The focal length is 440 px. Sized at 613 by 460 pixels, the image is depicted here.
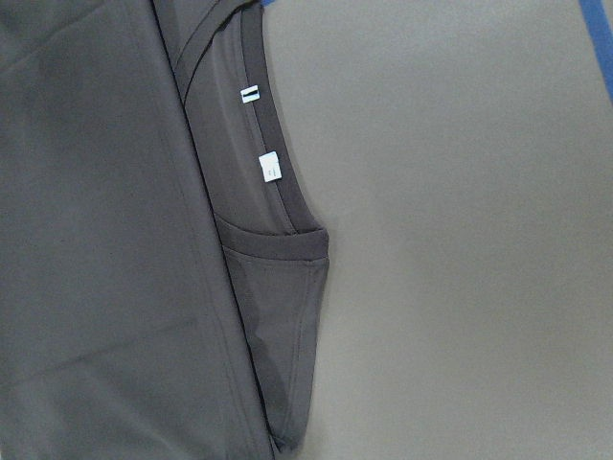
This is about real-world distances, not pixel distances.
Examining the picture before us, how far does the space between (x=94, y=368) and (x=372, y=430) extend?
0.24 m

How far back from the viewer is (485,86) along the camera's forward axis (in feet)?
0.84

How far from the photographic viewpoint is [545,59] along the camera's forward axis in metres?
0.24

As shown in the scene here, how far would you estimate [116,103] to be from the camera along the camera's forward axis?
359 mm

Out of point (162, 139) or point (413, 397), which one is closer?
point (413, 397)

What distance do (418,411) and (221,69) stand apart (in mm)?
267

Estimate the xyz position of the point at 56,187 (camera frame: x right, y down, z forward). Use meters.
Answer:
(-0.219, -0.036, 0.386)

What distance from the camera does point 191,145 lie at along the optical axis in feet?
1.09

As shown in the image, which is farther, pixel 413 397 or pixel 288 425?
pixel 288 425

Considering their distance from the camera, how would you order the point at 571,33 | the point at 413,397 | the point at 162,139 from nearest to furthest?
the point at 571,33, the point at 413,397, the point at 162,139

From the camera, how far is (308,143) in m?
0.30

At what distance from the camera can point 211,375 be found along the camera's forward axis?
32.9cm

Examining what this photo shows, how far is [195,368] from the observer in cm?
33.5

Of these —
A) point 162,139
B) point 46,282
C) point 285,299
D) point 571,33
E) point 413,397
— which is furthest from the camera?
point 46,282

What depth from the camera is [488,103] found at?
25.6 centimetres

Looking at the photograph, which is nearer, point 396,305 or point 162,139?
point 396,305

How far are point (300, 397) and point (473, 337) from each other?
122 millimetres

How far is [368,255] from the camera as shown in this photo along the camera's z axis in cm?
28.5

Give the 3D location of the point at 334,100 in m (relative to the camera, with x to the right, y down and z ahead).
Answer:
(0.018, -0.085, 0.292)

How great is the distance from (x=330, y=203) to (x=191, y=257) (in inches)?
4.62

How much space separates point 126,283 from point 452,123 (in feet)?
0.90

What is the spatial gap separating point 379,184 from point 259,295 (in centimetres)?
11.5

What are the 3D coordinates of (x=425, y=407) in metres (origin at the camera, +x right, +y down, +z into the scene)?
(0.073, 0.111, 0.273)
